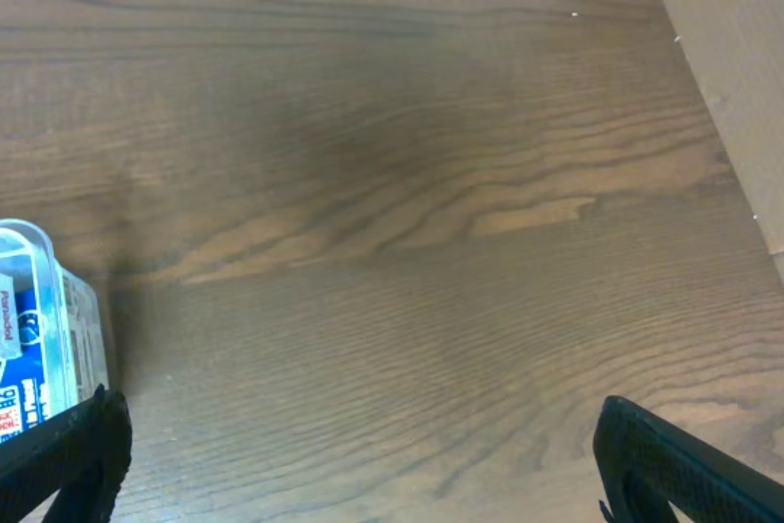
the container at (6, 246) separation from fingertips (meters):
0.253
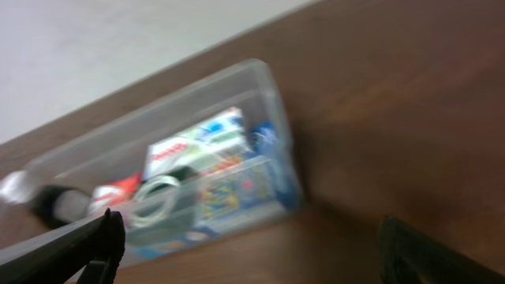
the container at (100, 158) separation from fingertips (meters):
0.300
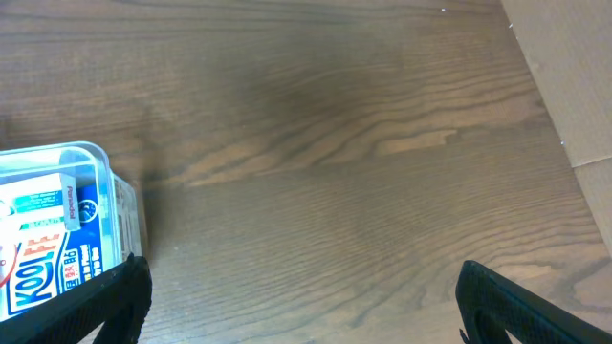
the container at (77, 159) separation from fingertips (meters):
0.251
